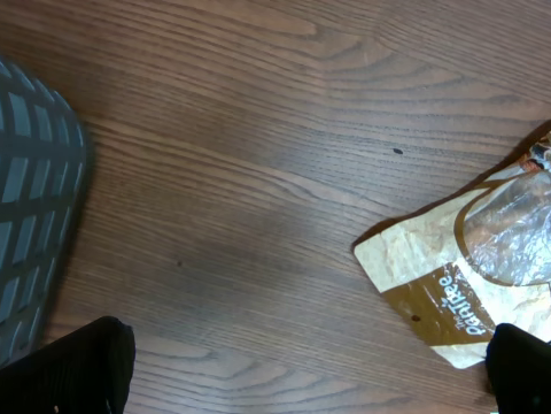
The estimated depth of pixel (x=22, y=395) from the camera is 0.066 m.
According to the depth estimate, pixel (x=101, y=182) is 0.312 m from the camera.
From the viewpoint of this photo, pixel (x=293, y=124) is 0.310 m away.
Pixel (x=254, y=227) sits 0.315 m from the camera.
